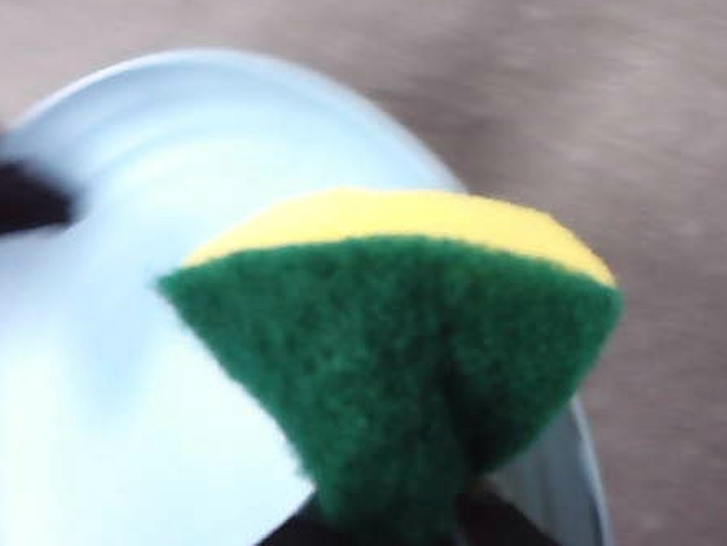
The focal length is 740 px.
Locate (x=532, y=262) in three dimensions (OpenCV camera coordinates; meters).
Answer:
(0.021, -0.001, 0.091)

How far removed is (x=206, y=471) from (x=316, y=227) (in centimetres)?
14.5

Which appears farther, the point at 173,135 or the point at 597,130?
the point at 597,130

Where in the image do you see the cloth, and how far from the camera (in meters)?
(400,360), 0.088 meters

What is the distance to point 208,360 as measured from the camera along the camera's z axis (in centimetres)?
22.0

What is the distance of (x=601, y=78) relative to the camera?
1.244 feet

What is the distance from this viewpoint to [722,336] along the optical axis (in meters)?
0.31

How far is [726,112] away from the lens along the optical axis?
35.0 centimetres

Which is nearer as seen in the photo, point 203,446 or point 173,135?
point 173,135

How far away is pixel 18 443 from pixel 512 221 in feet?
0.59

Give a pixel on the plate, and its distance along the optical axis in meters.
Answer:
(97, 410), 0.222 meters

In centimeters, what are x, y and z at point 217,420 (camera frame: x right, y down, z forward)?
(-4.3, 4.4, 22.0)

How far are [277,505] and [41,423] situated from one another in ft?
0.24

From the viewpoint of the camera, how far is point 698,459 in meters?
0.29

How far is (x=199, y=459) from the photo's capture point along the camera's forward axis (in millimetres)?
219

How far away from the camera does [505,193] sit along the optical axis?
0.37m

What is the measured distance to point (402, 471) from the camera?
0.295ft

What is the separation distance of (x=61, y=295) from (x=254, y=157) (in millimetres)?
71

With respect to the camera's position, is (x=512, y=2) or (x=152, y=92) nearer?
(x=152, y=92)
